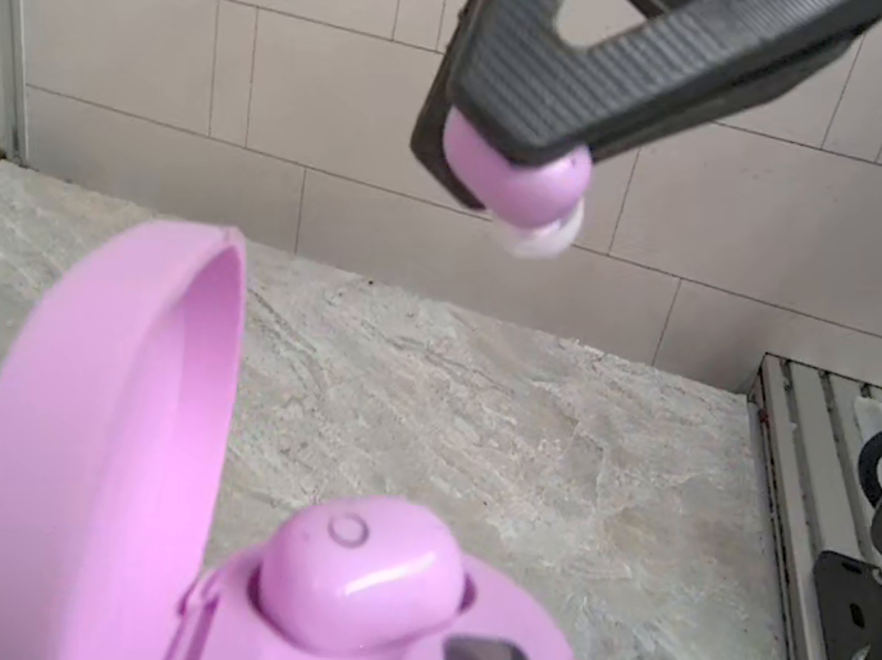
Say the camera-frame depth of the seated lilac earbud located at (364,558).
8.4 centimeters
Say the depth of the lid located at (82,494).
6.2 centimeters
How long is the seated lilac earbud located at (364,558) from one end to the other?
2.0 centimeters
